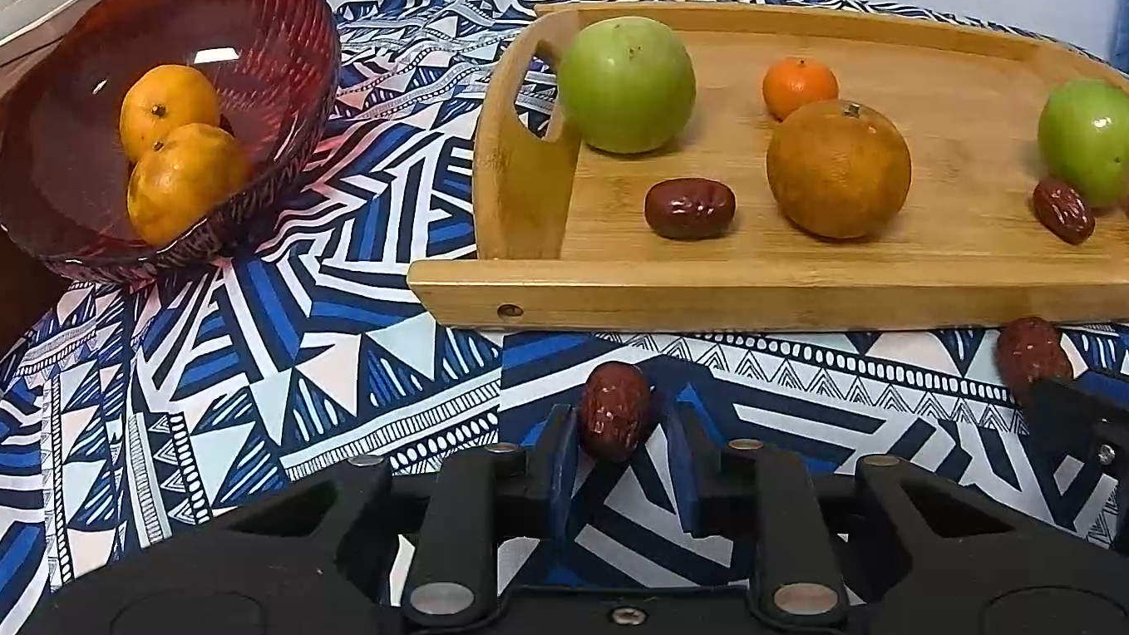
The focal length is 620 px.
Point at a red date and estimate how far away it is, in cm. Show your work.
Pixel: (616, 410)
Edges: (603, 461), (628, 364)
Size in pixels = sqrt((628 - 603)^2 + (461 - 364)^2) = 100 px
Real size: about 2.8 cm
Depth = focal length * real size / size in pixels = 620 * 2.8 / 100 = 17.4 cm
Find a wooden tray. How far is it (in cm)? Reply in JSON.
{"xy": [796, 297], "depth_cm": 18.2}
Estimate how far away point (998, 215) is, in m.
0.230
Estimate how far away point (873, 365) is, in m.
0.186
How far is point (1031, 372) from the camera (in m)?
0.160
